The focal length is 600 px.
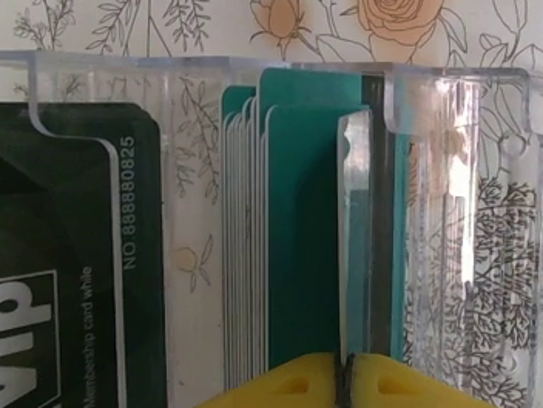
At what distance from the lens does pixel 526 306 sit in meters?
0.162

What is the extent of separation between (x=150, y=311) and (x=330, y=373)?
0.054 m

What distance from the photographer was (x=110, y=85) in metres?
0.220

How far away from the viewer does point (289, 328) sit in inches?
4.30

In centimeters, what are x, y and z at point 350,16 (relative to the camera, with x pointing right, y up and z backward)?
(2.4, 5.6, -17.4)

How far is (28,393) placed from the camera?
117 millimetres

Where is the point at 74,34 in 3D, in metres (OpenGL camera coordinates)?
(-0.073, 0.063, -0.227)

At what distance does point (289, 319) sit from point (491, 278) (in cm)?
8.1

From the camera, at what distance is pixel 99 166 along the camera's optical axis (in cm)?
11.8

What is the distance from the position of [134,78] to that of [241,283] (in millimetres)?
126

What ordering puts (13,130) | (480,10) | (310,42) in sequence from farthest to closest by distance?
(310,42), (480,10), (13,130)

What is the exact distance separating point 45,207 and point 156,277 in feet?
0.089

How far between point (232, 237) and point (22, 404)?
0.048 m

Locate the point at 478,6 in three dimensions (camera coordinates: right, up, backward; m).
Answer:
(0.056, 0.054, -0.156)

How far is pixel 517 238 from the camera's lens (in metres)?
0.160

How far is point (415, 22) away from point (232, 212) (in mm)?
88

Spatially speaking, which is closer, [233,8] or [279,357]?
[279,357]

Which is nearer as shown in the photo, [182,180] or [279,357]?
[279,357]

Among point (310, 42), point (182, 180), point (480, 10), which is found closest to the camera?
point (480, 10)

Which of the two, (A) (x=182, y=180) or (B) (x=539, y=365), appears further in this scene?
(A) (x=182, y=180)

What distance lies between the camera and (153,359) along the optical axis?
12.9cm

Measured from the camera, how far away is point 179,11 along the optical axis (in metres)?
0.203

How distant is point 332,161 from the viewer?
0.364 ft
